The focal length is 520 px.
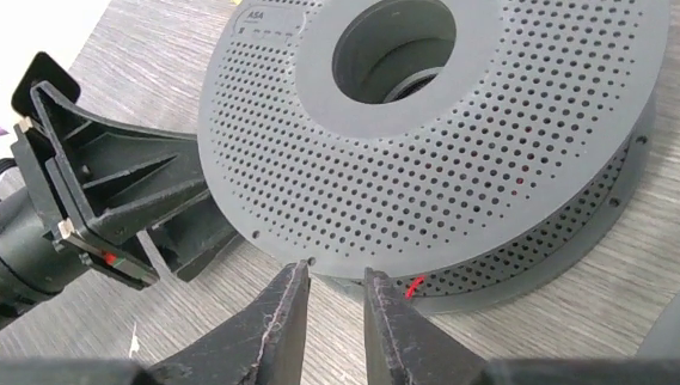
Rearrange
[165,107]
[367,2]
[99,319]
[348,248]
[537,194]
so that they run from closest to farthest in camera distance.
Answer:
1. [537,194]
2. [348,248]
3. [367,2]
4. [99,319]
5. [165,107]

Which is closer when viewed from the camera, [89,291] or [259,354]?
[259,354]

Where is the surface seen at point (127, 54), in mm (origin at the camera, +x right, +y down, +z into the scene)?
(-201, -130, 495)

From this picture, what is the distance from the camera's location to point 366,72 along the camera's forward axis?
0.254 m

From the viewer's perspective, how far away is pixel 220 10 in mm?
437

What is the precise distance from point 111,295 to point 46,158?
0.457ft

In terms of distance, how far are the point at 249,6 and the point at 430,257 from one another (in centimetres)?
17.5

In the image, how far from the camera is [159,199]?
0.241 metres

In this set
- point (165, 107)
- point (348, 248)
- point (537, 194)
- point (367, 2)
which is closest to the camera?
point (537, 194)

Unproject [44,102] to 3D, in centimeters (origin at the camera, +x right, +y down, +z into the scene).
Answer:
(-14.8, -4.5, 26.1)

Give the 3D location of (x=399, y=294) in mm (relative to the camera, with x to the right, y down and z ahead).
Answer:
(14, 24, 119)

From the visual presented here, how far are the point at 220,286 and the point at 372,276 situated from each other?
0.206 m

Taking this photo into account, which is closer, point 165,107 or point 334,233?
point 334,233

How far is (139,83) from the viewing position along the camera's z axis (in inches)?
18.24

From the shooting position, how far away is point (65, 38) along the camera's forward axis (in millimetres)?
610

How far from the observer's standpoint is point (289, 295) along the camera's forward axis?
0.387ft

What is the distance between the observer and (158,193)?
0.243 metres

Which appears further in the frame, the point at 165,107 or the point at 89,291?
the point at 165,107

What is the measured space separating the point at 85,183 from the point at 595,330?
9.19 inches

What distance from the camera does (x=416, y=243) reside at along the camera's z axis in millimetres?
182

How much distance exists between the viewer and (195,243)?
0.971 feet

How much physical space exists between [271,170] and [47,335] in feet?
0.964

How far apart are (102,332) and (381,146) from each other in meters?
0.274
